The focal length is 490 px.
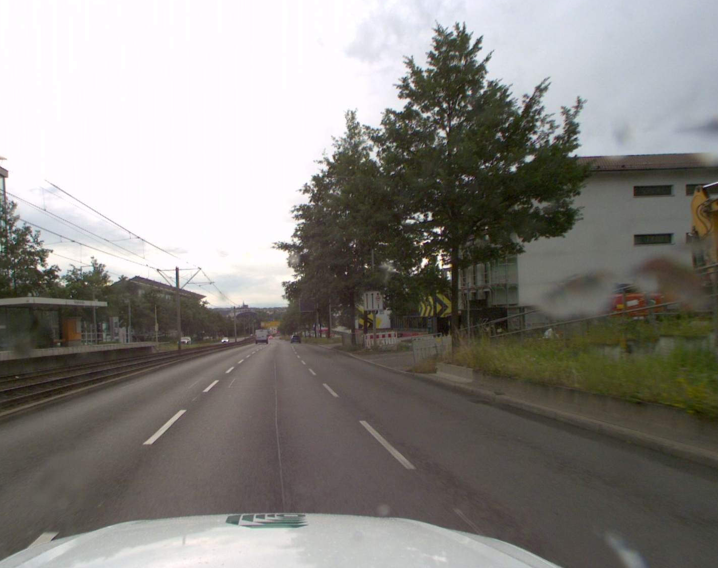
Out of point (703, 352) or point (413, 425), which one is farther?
point (703, 352)

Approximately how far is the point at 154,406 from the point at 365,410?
4.26m

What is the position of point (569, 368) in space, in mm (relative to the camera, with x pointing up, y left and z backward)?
(-1630, -3877, -10246)

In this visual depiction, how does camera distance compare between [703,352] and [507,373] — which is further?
[507,373]

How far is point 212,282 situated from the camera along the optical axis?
40.2m

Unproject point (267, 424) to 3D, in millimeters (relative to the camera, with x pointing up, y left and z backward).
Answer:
(-2222, 1499, -7579)

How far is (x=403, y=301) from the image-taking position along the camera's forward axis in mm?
34368

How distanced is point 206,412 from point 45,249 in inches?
1794

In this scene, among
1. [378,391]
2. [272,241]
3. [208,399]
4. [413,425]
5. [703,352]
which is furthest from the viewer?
[272,241]

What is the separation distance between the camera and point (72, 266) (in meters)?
54.8

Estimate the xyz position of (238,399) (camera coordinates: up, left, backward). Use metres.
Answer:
(-2.56, 2.75, -10.58)

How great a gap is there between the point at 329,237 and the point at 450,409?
2616cm

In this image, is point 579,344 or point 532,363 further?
point 579,344

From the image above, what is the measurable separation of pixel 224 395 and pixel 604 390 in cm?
746

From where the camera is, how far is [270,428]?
7.33m

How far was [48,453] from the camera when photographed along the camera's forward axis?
5.36m

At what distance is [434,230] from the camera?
18.4 metres

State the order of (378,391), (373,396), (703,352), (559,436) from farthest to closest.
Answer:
1. (378,391)
2. (373,396)
3. (703,352)
4. (559,436)

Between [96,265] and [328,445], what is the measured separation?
2438 inches

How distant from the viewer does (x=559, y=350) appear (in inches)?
521

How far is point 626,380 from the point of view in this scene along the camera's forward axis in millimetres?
8483

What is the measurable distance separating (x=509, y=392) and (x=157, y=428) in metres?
7.50

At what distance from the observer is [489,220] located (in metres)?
17.0
